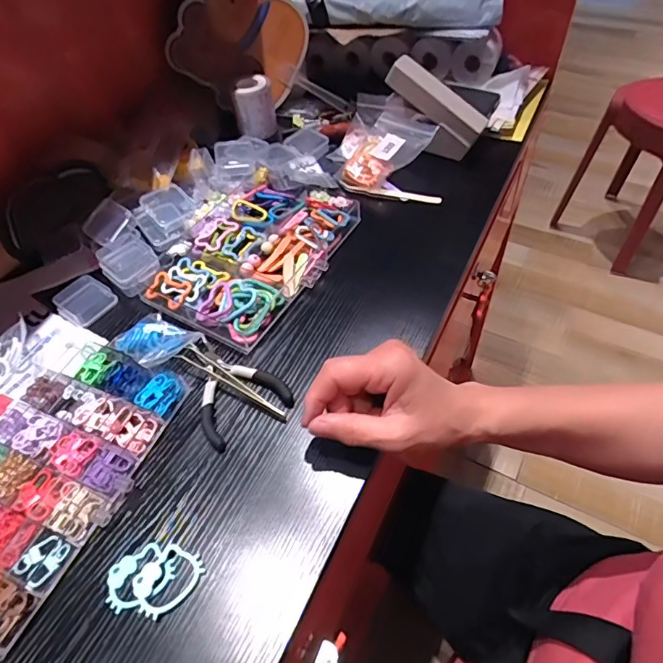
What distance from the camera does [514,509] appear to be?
583 millimetres

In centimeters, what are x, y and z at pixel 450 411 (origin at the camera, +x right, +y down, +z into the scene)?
(8.6, 5.8, 34.4)

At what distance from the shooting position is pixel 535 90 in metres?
0.624

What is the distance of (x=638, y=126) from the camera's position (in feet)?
3.526

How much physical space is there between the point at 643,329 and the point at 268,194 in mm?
1153

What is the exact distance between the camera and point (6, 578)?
0.315 m

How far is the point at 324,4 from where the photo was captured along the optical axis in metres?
0.581

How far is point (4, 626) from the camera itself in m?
0.294

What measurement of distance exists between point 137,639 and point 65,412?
0.617 feet

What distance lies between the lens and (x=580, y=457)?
38.1cm

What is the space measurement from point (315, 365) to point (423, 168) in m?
0.322

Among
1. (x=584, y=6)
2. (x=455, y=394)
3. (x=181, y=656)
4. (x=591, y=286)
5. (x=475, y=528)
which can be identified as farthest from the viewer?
(x=584, y=6)

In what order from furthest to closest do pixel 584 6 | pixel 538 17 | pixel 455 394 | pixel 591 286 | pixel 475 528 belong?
pixel 584 6
pixel 591 286
pixel 538 17
pixel 475 528
pixel 455 394

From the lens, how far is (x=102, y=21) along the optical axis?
24.59 inches

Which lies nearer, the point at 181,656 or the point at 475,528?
the point at 181,656

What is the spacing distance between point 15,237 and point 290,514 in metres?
0.395

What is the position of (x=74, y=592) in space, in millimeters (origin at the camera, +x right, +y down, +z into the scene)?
(-171, 173, 315)

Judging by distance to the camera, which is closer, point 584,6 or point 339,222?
point 339,222

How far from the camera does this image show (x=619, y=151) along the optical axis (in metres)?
1.492

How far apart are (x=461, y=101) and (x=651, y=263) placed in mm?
1095

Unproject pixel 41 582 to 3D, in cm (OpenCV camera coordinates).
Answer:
(-19.4, 16.7, 31.7)

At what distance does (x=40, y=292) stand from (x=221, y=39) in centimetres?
38.7

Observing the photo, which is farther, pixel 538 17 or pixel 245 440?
pixel 538 17
